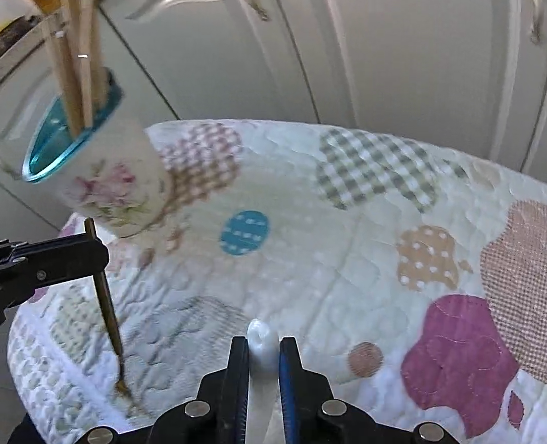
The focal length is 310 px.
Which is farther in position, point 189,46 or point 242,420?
point 189,46

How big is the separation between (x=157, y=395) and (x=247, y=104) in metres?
0.682

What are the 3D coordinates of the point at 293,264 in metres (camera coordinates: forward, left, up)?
(0.221, -0.014, -0.030)

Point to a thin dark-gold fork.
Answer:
[108, 308]

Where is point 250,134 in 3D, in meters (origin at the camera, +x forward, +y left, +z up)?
(0.321, 0.023, 0.092)

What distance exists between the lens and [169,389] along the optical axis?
0.191 meters

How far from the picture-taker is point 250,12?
1.613 feet

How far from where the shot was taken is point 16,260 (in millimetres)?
111

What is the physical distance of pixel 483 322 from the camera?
0.510ft

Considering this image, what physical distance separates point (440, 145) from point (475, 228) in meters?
0.445

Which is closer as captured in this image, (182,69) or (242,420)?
(242,420)

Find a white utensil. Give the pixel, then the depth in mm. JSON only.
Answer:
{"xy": [262, 365], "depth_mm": 117}

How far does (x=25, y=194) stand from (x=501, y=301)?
32.03 inches

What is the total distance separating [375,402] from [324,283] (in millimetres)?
85

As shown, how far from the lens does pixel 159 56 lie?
684 mm

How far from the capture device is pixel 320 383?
0.090 metres

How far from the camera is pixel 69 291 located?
284 mm

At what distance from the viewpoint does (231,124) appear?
1.127ft
